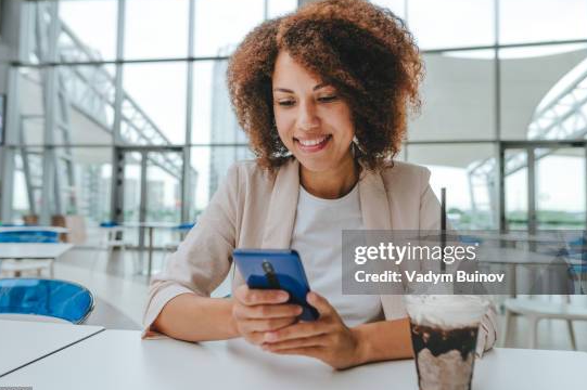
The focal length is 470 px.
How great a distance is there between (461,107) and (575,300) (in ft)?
14.4

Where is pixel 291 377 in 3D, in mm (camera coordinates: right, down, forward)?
(-4, 287, 737)

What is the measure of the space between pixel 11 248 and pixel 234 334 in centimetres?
259

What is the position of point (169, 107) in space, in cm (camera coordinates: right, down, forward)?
(-234, -165, 874)

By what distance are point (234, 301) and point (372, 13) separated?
0.83 m

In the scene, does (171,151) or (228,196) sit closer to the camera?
(228,196)

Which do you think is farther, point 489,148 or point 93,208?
point 93,208

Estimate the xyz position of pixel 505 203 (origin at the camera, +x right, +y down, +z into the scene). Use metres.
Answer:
(3.39, 0.13, 7.57)

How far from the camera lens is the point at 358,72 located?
1193mm

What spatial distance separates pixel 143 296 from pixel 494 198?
5.62 metres

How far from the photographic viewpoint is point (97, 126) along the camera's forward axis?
9.07 metres

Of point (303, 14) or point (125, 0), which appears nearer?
point (303, 14)

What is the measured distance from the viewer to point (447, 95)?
788 centimetres

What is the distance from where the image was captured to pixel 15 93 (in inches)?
367

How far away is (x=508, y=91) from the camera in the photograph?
7.66 m

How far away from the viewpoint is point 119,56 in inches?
349

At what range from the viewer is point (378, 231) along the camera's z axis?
1186 mm

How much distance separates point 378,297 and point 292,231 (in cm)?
27

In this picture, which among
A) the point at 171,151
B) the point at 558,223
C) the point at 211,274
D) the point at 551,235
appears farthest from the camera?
the point at 171,151

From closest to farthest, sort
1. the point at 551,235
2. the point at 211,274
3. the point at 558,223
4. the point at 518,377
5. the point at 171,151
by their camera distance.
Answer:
the point at 518,377
the point at 211,274
the point at 551,235
the point at 558,223
the point at 171,151

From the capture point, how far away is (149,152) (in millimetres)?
8962

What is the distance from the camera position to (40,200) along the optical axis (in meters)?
9.27

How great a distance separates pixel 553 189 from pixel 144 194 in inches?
282
